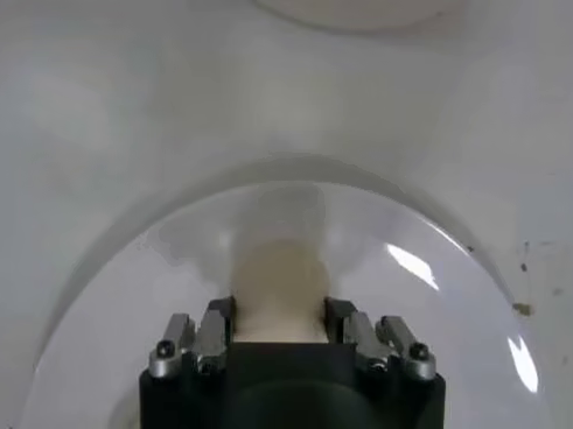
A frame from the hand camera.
Judging by eye, the spot at pixel <119, 148> is 24.3 cm from the camera.
The distance between the lens and the plate at <432, 303> is 26.6 cm.
The distance between the lens and the spot at pixel <517, 202> is 29.4 cm.
The distance between the lens and the spot at pixel <382, 41> is 28.6 cm.
